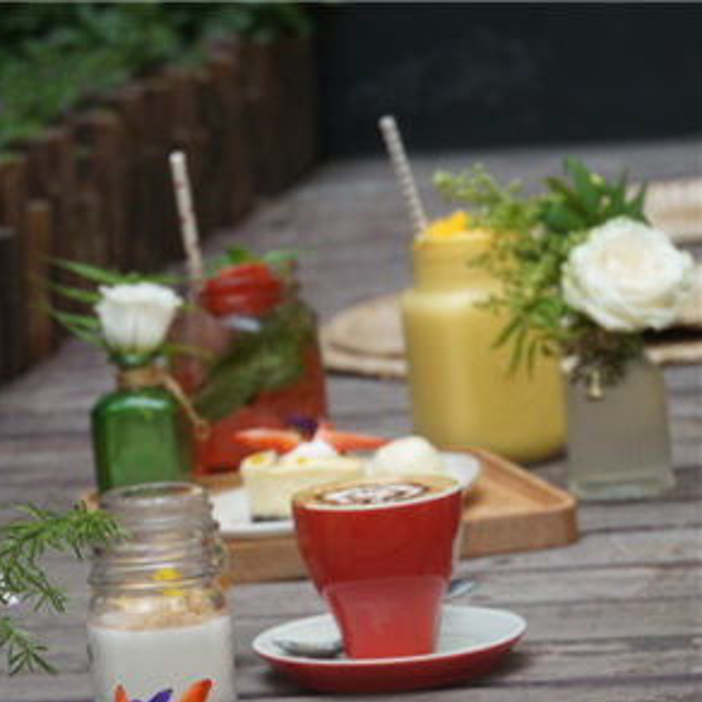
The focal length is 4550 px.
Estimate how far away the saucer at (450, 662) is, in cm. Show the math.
Edge pixels: (252, 649), (527, 626)
Actual size ≈ 12.8 cm
Size in pixels = √((527 - 252)² + (649 - 626)²) = 276 px
Depth = focal length · actual size / size in pixels = 4550 · 12.8 / 276 = 211.0 cm
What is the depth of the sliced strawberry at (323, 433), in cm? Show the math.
Edge pixels: (233, 438), (385, 438)
Actual size ≈ 9.0 cm
Size in pixels = 385 - 233 = 152 px
Depth = focal length · actual size / size in pixels = 4550 · 9.0 / 152 = 269.4 cm
